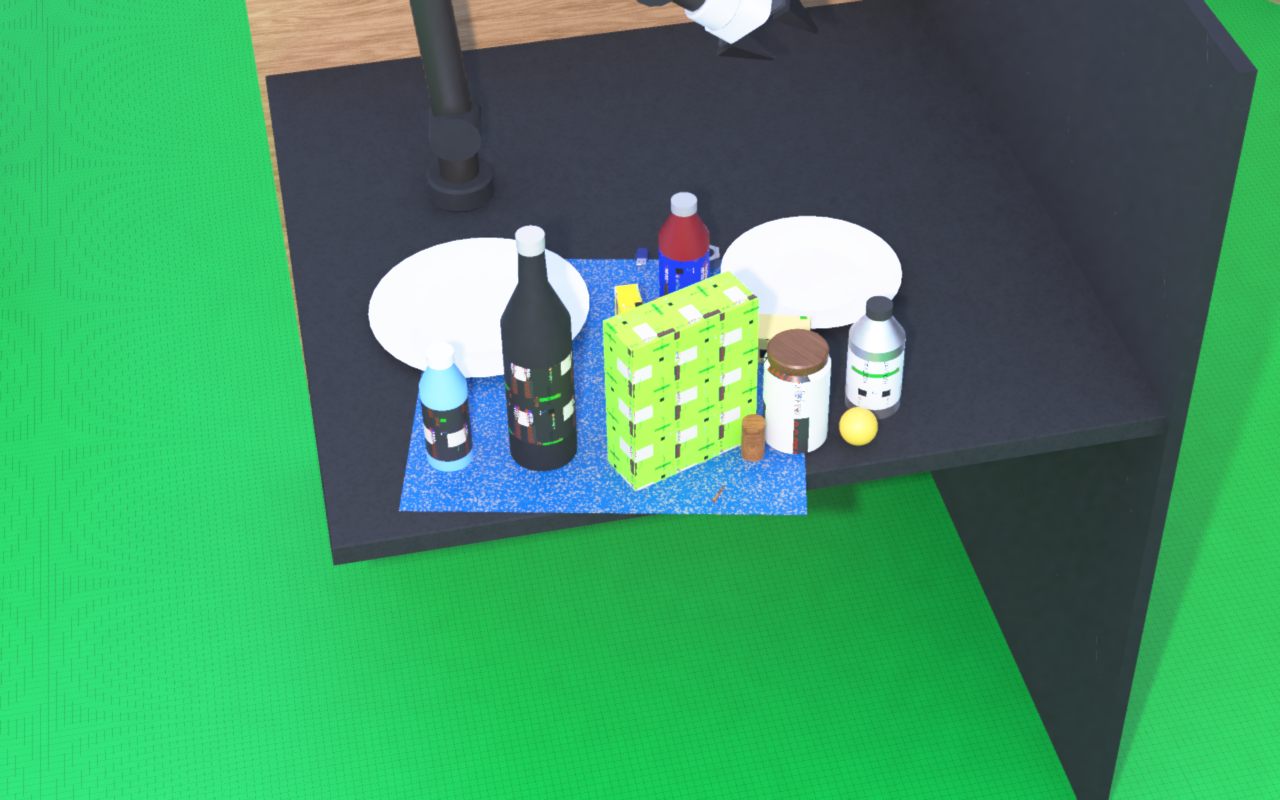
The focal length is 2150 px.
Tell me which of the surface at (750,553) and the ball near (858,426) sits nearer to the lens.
The ball near (858,426).
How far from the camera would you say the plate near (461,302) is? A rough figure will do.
9 ft.
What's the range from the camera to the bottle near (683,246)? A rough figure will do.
8 ft.
